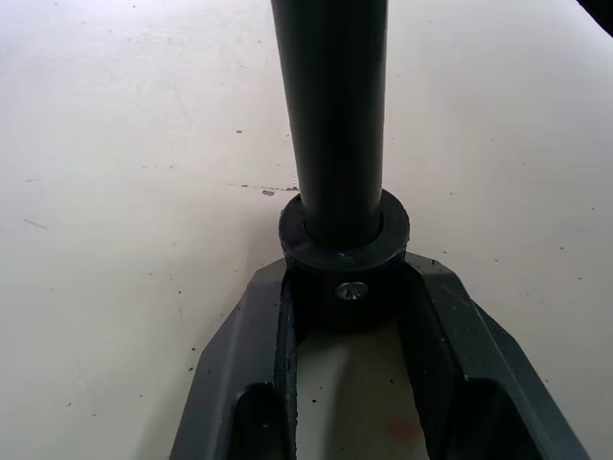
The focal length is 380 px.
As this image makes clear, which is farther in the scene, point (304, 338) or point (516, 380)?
point (304, 338)

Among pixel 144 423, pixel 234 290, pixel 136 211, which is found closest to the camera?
pixel 144 423

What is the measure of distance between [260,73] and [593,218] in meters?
0.15

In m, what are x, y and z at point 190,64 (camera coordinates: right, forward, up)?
(-0.063, 0.200, 0.089)

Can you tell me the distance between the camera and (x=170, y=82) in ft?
0.62

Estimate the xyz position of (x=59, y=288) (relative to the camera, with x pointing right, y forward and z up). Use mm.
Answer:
(-73, 109, -17)

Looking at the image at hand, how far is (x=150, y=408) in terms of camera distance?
3.38 inches

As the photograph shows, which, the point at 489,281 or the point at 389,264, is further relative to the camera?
the point at 489,281

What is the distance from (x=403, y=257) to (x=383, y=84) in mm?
35

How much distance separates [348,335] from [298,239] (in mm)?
32

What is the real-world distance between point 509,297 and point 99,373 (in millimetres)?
108

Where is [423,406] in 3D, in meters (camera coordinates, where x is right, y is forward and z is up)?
(0.021, 0.070, -0.033)

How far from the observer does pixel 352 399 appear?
8.6 centimetres

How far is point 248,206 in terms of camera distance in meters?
0.13

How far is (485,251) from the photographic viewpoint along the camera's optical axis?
0.370 feet

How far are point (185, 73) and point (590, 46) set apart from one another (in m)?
0.21

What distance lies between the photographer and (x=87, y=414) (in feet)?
0.28

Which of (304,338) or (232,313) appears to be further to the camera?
(304,338)

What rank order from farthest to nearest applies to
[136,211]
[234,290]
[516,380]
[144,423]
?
[136,211]
[234,290]
[144,423]
[516,380]

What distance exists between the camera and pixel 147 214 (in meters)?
0.13

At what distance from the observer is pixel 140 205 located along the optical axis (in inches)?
5.10

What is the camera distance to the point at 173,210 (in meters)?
0.13

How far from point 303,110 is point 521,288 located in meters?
0.08
